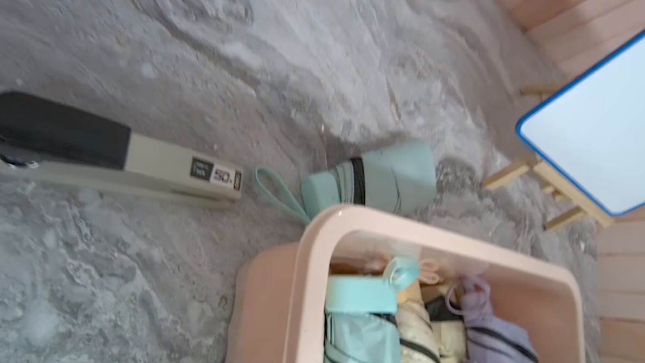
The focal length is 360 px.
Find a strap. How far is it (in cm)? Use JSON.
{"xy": [291, 208], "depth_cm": 32.2}
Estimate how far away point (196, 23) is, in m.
0.300
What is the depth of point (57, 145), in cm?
18.8
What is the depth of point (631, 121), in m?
0.420
